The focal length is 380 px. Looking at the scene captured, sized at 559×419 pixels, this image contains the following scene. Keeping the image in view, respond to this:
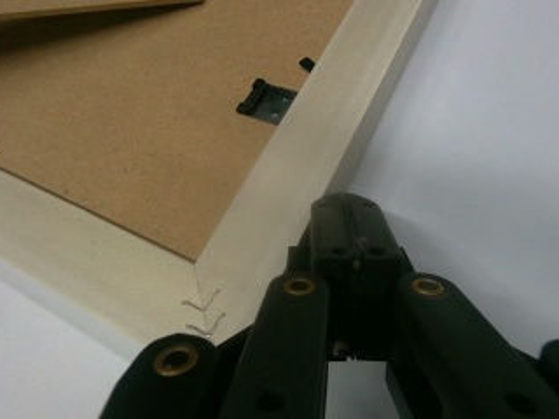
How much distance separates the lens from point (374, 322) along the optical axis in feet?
0.25

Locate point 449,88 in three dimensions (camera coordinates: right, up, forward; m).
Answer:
(0.060, 0.043, 0.129)

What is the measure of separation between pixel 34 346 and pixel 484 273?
0.443ft

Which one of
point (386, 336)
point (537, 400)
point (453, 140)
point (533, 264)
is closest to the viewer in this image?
point (537, 400)

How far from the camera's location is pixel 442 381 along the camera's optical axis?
0.167ft

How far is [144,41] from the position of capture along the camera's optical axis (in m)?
0.16

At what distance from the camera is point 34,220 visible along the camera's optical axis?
120 millimetres

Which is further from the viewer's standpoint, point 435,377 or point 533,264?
point 533,264

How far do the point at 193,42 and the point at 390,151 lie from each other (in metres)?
0.09

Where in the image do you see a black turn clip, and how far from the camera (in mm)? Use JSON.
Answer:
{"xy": [266, 98], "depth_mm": 127}

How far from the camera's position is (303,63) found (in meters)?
0.13

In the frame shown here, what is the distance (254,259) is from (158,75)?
0.284 feet

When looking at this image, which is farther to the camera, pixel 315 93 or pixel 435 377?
pixel 315 93

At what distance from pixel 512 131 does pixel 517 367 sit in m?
0.09

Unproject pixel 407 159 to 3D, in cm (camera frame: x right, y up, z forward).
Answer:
(4.2, 1.6, 12.1)

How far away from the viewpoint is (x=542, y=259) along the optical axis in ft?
0.33

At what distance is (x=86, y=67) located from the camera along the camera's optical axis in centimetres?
16.4

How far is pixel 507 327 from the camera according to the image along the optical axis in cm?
9.4
